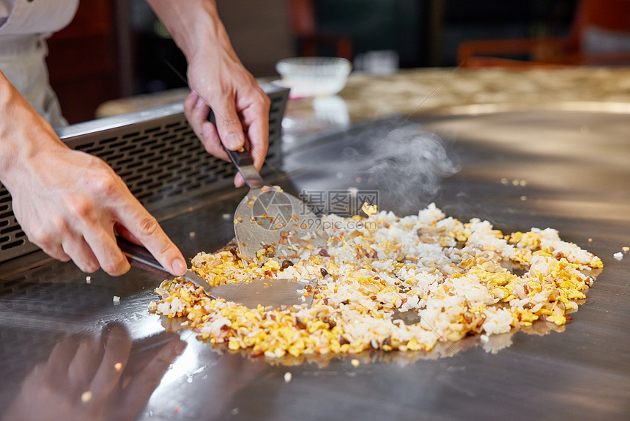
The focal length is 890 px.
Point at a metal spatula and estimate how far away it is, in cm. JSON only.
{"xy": [231, 291], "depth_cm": 93.0}
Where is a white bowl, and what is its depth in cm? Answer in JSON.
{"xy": [314, 75], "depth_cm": 166.6}
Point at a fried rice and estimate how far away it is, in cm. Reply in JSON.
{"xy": [391, 288], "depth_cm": 93.4}
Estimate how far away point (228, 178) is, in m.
1.232
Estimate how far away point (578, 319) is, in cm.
90.2
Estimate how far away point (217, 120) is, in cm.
108.0
